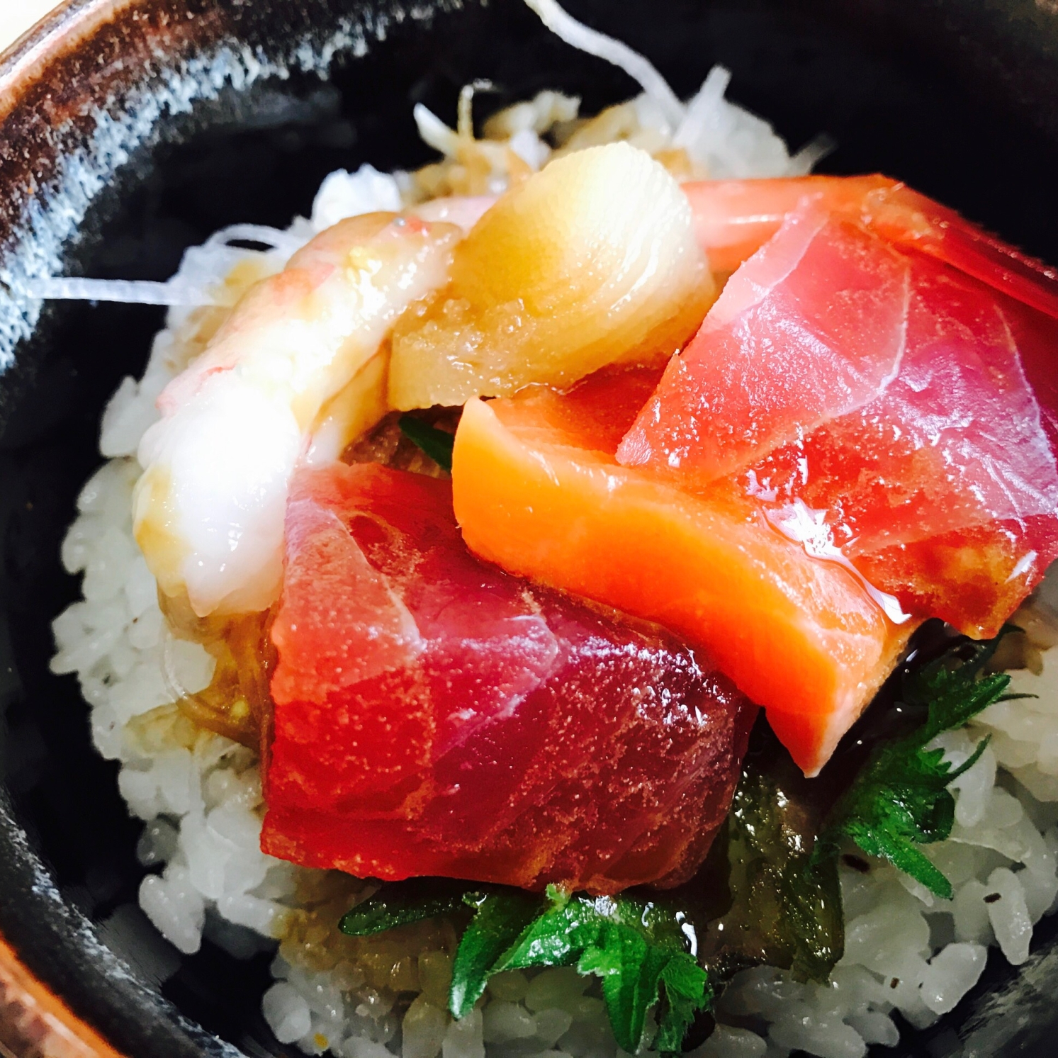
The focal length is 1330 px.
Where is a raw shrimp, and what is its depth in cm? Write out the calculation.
Position in the image: (273, 406)
Opposite edges: (160, 590), (398, 216)
Apparent size = √((398 − 160)² + (590 − 216)²) = 443 px
Real size ≈ 3.9 cm
Depth = focal length × real size ÷ apparent size = 1330 × 3.9 ÷ 443 = 11.7 cm
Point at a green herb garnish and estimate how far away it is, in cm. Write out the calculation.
Position in the image: (777, 861)
Opposite edges: (453, 986), (1003, 696)
Apparent size = √((1003 − 453)² + (986 − 696)²) = 622 px
Real size ≈ 5.2 cm
Depth = focal length × real size ÷ apparent size = 1330 × 5.2 ÷ 622 = 11.1 cm
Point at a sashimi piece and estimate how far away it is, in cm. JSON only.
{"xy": [893, 407], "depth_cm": 10.8}
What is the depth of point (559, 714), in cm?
10.3
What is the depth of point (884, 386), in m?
0.108
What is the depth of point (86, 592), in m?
0.130
